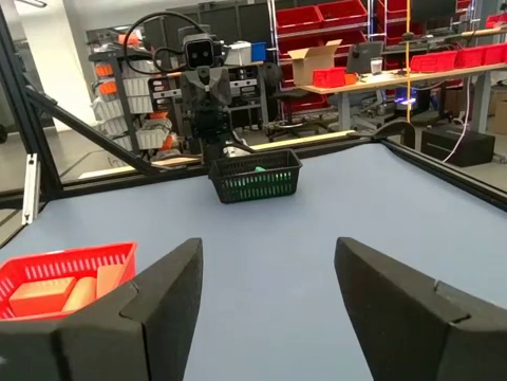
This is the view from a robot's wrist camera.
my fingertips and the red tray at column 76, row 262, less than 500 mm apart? yes
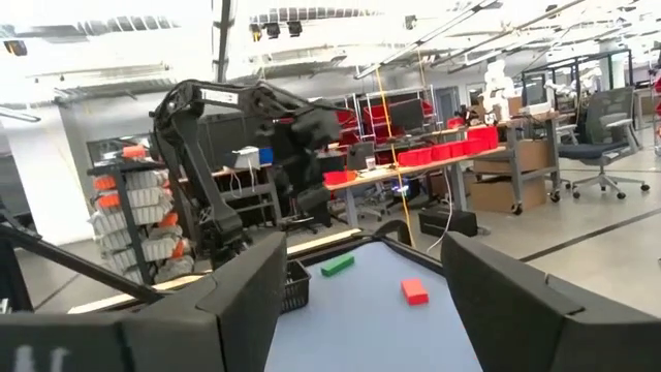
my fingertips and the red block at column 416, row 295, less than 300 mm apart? no
